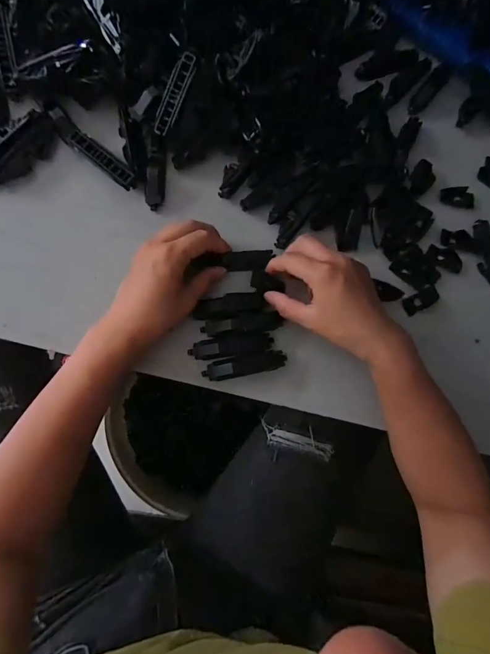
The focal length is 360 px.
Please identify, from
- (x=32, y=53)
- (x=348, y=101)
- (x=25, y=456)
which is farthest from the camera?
(x=348, y=101)

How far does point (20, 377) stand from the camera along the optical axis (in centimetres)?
39.2

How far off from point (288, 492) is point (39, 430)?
0.993ft

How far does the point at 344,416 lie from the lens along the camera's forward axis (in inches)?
14.78

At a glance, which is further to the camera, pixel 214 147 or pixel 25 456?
pixel 214 147

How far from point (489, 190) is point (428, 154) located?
84 millimetres

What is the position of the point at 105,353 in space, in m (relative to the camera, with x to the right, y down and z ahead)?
(-0.112, 0.022, 0.292)

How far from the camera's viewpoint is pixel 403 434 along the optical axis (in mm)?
346

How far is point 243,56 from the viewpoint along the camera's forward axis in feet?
1.217

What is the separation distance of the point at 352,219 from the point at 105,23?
0.305 m

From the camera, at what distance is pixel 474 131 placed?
43.5 cm

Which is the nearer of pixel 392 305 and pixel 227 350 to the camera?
pixel 227 350

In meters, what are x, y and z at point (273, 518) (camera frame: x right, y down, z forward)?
(0.035, 0.234, 0.445)

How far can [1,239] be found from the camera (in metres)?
0.349

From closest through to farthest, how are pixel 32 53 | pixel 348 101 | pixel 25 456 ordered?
1. pixel 25 456
2. pixel 32 53
3. pixel 348 101

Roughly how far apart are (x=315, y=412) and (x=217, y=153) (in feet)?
0.938

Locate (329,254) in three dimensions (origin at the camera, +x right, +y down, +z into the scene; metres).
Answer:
(0.076, -0.064, 0.325)

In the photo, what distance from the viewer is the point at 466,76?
0.428 metres

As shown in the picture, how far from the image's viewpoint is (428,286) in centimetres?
39.8

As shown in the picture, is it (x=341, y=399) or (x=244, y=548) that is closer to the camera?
(x=341, y=399)

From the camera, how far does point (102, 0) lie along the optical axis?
34.4 centimetres

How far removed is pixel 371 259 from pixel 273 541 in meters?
0.345

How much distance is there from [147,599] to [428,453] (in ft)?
1.043
